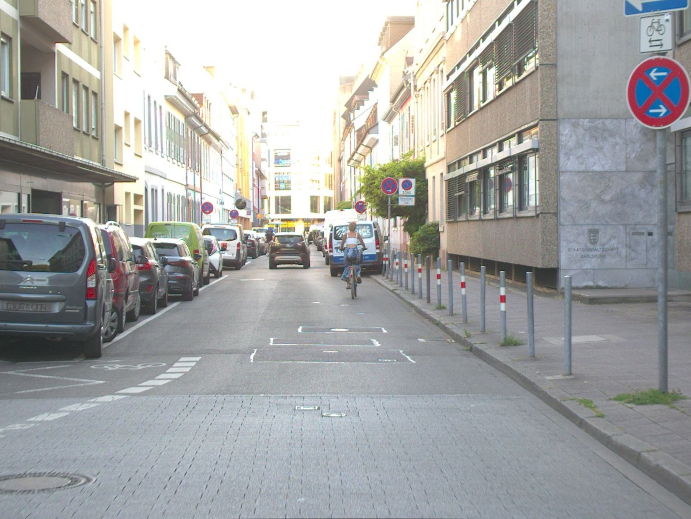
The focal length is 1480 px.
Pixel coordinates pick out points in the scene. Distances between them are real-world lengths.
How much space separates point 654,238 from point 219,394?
59.6 feet

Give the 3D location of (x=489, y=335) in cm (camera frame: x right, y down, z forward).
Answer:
(204, 107, 2087)

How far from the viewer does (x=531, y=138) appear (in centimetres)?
3399

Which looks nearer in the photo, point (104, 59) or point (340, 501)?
point (340, 501)

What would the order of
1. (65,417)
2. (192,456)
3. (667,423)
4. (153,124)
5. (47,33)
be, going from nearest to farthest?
(192,456) < (667,423) < (65,417) < (47,33) < (153,124)

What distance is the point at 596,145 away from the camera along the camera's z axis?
30.5 metres

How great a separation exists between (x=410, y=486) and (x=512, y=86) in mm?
29289

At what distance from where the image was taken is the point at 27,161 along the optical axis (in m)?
33.5

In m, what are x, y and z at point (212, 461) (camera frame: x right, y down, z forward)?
(-0.89, 1.34, 9.87)

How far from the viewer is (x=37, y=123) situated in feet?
113

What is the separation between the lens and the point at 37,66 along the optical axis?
39384 millimetres

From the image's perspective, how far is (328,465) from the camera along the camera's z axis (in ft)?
31.9

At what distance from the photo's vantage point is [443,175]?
58.3 m

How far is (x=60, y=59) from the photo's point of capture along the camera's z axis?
39429 mm

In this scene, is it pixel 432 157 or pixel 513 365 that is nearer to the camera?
pixel 513 365

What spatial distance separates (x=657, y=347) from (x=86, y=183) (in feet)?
88.1

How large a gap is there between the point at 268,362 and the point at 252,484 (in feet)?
28.3

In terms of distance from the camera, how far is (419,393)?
47.2 feet

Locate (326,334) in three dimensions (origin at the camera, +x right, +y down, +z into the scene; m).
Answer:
(-0.28, 1.13, 22.46)

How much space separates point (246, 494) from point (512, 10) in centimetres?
2975

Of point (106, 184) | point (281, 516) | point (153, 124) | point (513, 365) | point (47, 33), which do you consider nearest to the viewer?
point (281, 516)

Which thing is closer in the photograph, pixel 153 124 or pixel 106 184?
pixel 106 184

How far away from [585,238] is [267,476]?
22083 mm
